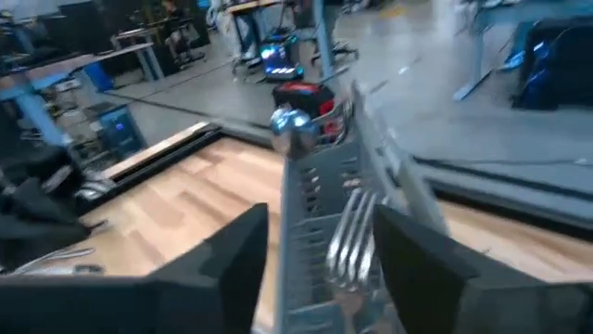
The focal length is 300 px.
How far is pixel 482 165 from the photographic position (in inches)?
62.70

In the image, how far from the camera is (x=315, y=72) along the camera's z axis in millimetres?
3571

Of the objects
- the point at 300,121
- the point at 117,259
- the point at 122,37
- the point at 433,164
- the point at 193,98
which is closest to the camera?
the point at 300,121

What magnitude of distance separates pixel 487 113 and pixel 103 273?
90.84 inches

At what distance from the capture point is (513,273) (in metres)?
0.062

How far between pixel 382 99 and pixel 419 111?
0.413 m

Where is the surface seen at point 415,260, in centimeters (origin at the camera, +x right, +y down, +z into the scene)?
(3.1, 2.5, 7.7)

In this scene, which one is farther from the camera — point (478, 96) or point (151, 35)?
point (151, 35)

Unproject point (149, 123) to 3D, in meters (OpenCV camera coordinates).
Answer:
(-1.669, -0.470, 3.440)

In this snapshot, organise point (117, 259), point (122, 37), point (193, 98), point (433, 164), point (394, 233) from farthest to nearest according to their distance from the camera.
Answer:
point (122, 37) → point (193, 98) → point (433, 164) → point (117, 259) → point (394, 233)

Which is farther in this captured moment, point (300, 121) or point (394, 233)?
point (300, 121)

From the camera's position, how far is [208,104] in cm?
357.3

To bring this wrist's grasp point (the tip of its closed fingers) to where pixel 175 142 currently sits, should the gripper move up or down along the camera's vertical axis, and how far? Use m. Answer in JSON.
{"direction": "up", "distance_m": 0.076}

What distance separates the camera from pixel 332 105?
77.85 inches

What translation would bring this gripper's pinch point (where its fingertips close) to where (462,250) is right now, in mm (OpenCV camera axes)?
(29, 2, -38)

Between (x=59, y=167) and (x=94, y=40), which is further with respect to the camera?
(x=94, y=40)

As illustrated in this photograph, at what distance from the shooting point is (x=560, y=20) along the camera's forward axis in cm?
180.8

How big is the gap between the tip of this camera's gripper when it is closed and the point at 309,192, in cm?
26.4

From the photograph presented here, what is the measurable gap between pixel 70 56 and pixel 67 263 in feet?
6.048

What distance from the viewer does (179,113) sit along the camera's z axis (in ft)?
11.556

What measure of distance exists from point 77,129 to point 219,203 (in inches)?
99.60

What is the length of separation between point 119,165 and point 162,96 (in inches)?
156.76

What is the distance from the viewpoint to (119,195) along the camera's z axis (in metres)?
0.637

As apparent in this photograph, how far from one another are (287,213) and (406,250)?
19.1cm

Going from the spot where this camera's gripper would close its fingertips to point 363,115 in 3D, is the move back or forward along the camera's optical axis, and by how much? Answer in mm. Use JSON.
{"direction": "forward", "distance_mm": 179}

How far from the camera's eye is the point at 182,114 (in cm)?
346.6

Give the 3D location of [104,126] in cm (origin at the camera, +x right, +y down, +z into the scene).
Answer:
(-143.0, -28.6, 224.0)
